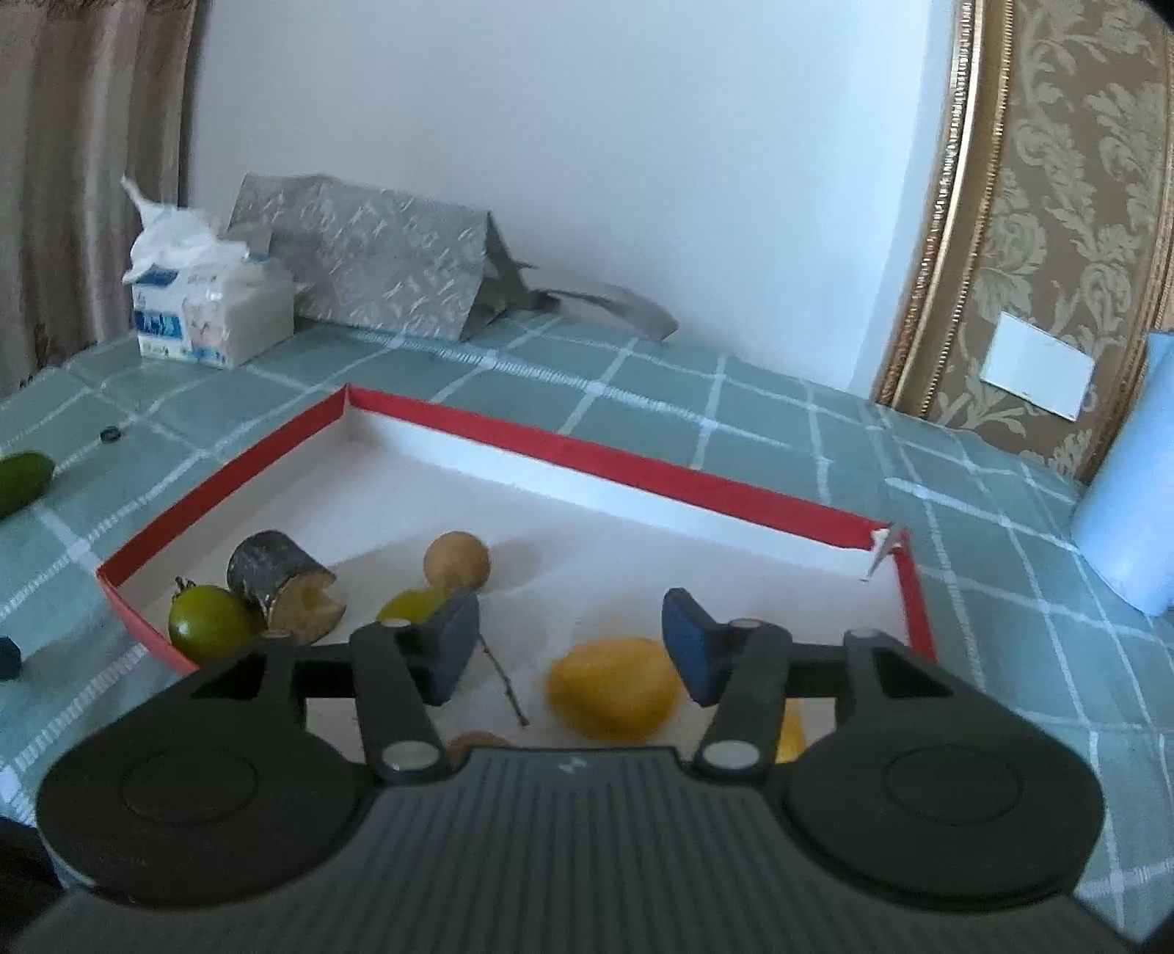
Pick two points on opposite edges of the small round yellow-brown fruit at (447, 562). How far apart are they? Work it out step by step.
Real size ≈ 2.7 cm
Edges: (423, 565), (490, 557)
Apparent size = √((490 − 423)² + (565 − 557)²) = 67 px
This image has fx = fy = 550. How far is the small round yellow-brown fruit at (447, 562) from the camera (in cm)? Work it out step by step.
Distance = focal length × real size / apparent size = 550 × 2.7 / 67 = 22.2 cm
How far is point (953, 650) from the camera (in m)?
0.229
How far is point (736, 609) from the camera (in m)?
0.239
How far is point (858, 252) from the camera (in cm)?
59.8
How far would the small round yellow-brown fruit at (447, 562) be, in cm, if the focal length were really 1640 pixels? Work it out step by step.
Distance = focal length × real size / apparent size = 1640 × 2.7 / 67 = 66.1 cm
